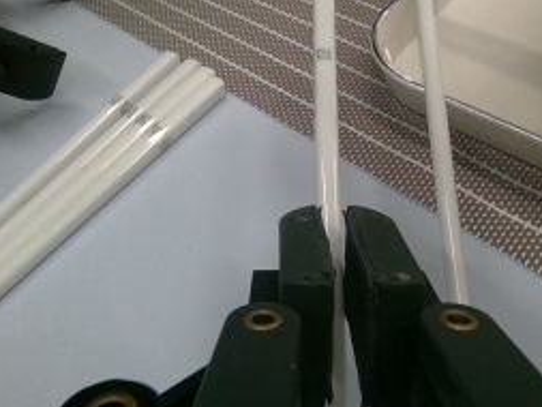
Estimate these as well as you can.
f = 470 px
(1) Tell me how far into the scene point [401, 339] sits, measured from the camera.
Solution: Estimated at 7.1 cm.
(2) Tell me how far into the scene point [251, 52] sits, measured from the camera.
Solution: Estimated at 20.0 cm.
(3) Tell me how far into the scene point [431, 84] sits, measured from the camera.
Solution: Estimated at 13.9 cm.
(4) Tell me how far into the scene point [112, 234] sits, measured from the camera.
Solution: Estimated at 15.8 cm.
